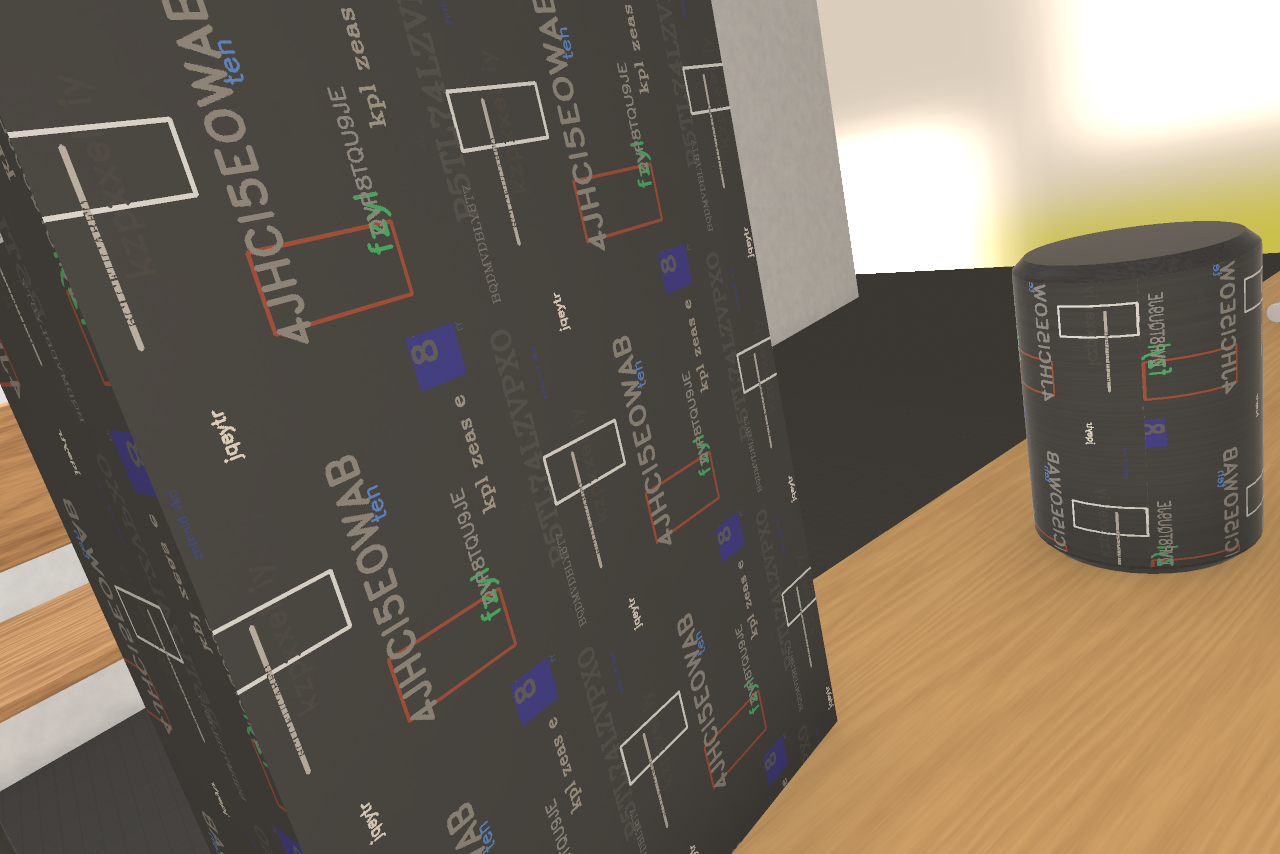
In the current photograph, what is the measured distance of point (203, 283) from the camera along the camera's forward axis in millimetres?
116

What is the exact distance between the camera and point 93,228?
10.6 cm

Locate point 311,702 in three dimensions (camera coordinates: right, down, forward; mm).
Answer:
(-50, 42, 130)

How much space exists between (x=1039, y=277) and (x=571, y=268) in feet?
0.62

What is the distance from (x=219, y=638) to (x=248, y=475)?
0.02 meters

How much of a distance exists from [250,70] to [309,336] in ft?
0.12

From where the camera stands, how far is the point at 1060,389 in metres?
0.29

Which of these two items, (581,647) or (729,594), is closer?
(581,647)

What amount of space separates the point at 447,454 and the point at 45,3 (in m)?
0.08

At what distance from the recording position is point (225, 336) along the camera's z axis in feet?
0.39

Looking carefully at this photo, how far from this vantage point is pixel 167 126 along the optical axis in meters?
0.11

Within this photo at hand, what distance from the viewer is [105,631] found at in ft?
4.76

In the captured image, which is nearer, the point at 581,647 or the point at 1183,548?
the point at 581,647

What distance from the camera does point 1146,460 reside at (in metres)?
0.28

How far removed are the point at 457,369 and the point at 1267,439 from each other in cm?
38.0

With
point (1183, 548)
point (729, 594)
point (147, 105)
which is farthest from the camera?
point (1183, 548)

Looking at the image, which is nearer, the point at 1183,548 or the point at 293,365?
the point at 293,365

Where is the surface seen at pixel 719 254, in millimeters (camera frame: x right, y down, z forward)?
(19, -42, 203)

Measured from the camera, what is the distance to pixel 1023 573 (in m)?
0.31

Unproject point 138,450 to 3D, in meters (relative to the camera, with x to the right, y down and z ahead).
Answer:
(-0.066, 0.003, 0.111)

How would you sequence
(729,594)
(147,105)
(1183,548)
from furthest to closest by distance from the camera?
(1183,548)
(729,594)
(147,105)

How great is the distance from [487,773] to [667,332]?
0.10 metres

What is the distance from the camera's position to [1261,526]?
29.2 centimetres
